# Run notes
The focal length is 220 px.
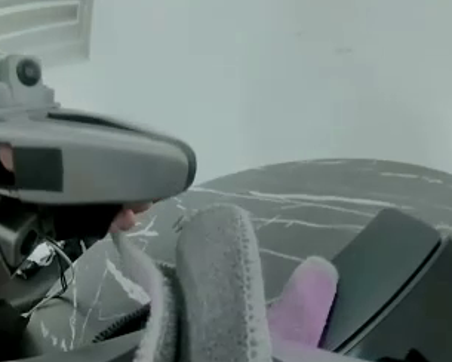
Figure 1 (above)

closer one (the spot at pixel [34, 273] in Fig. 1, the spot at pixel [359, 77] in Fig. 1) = the spot at pixel [359, 77] in Fig. 1
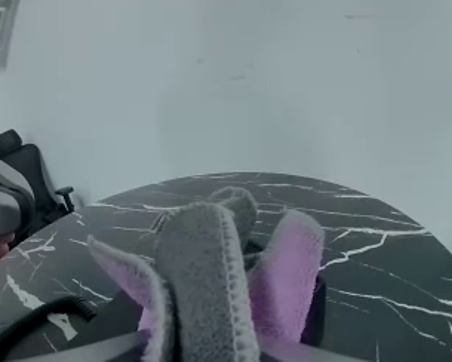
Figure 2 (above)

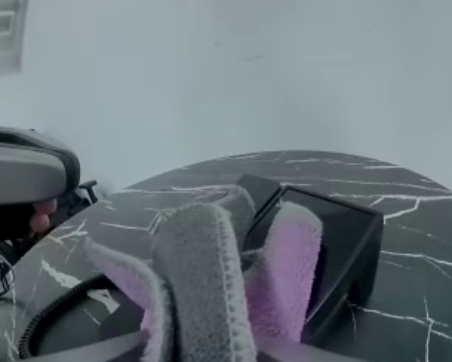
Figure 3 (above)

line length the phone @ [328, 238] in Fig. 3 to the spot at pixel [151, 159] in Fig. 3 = 101.9cm
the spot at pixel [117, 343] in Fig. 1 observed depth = 6.5cm
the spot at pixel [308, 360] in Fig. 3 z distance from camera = 6.4cm
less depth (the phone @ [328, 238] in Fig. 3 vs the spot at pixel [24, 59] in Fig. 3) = the phone @ [328, 238] in Fig. 3
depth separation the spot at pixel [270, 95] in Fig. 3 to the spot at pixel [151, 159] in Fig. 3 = 30.2cm
